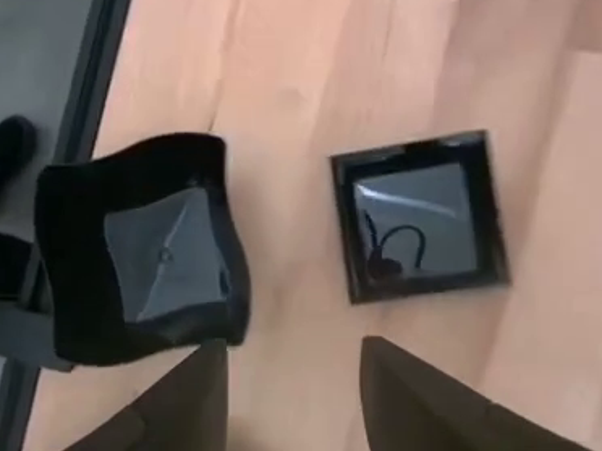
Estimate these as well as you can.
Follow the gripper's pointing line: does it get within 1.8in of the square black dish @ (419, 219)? No
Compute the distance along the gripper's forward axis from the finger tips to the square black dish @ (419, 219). 107mm in the pointing direction.
